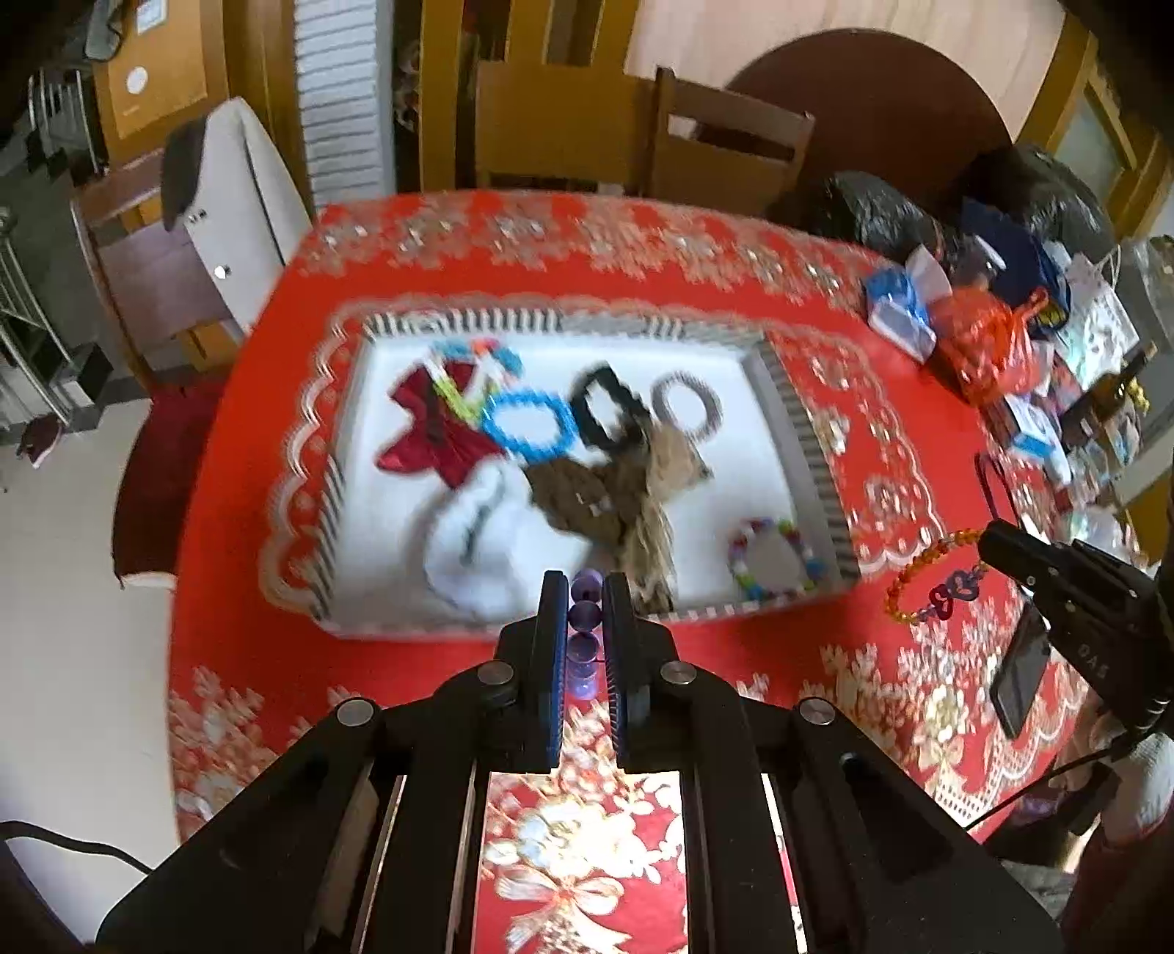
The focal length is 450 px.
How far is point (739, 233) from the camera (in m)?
0.532
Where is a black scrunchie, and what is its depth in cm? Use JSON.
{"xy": [633, 412], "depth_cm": 32.3}
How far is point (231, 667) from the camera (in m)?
0.195
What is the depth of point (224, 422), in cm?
27.4
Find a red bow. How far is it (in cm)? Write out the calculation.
Position in the image: (438, 442)
Edge pixels: (392, 472), (454, 414)
Size in the image = √((454 - 392)² + (472 - 414)²) = 85 px
True size ≈ 5.5 cm
Depth = focal length × true size / size in the image = 450 × 5.5 / 85 = 29.1 cm
